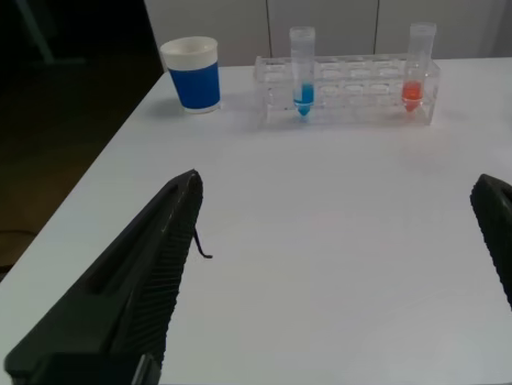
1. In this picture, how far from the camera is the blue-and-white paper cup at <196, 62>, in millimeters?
approximately 474 mm
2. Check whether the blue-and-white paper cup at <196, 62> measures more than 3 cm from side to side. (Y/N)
Y
